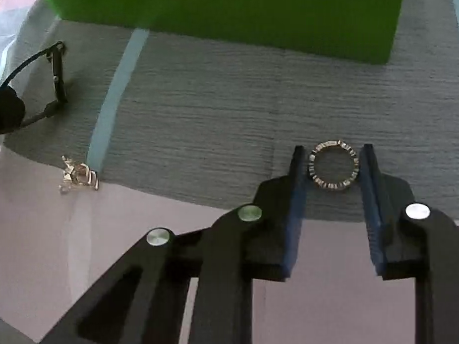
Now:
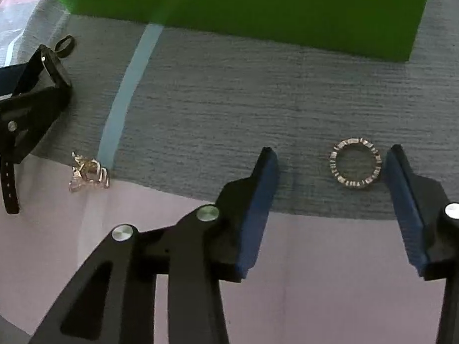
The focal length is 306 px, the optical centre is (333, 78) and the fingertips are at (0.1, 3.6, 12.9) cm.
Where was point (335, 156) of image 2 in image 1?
[313, 159]
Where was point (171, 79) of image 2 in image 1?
[155, 83]
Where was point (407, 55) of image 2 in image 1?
[386, 57]
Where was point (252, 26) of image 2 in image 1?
[233, 30]
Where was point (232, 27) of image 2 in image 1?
[214, 31]
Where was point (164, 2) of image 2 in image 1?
[150, 7]
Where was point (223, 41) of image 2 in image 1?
[205, 45]
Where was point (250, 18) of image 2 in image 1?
[230, 22]
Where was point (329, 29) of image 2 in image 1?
[307, 33]
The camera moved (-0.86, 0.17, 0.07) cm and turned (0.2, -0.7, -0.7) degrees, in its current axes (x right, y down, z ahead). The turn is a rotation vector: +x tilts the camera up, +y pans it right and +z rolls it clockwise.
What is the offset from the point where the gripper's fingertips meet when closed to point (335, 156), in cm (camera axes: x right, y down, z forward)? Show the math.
In image 1: (313, 159)
Lens distortion: small
Corrected for the turn = (313, 159) rotated by (-0.2, 0.7, 0.7) degrees = (316, 160)
Parallax in x = 316 − 335 = -19 px
Pixels from centre = 316 − 333 = -17 px
Depth = (focal length × move right − pixels from centre × move ahead) / parallax = (306 × (-0.86) − (-17) × 0.07) / (-19) = (-263.16 − (-1.19)) / (-19) = -261.97 / (-19) = 13.8 cm
Right of the camera = (x − centre x) × depth / focal length = (335 − 333) × 13.8 / 306 = 0.1 cm
Down from the camera = (y − centre y) × depth / focal length = (156 − 78) × 13.8 / 306 = 3.5 cm
From the fingertips = (right, down, depth) − fingertips = (0.1, 3.5, 13.8) − (0.1, 3.6, 12.9) = (0.0, -0.1, 0.9) cm
If I closed now, would that point be between the fingertips? maybe
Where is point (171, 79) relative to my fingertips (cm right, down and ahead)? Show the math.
In image 1: (155, 83)
Lens distortion: too large to triangulate
Estimated depth ≈ 15.0 cm
Right of the camera ≈ -8.9 cm
Down from the camera ≈ 0.1 cm
From the fingertips = (right, down, depth) − fingertips = (-8.9, 0.1, 15.0) − (0.1, 3.6, 12.9) = (-9.0, -3.5, 2.1) cm
If I closed now, would that point be between the fingertips? no
